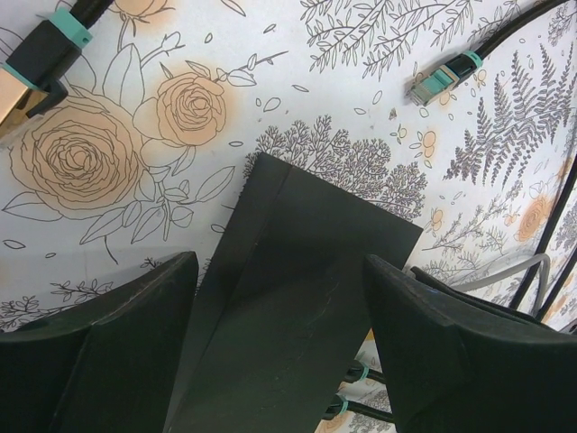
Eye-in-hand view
Q1. From where the camera stands, is the surface at (274, 207) or the surface at (563, 177) closer?
A1. The surface at (274, 207)

Q2. Which one is deeper in the image, the surface at (134, 255) or the surface at (428, 220)?
A2. The surface at (428, 220)

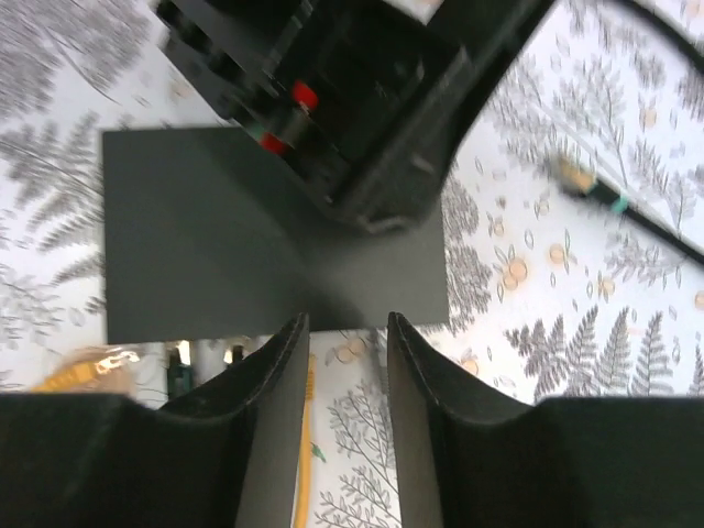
Q3. From where the camera stands, is the surface at (523, 395) or the surface at (340, 76) closer?
A3. The surface at (340, 76)

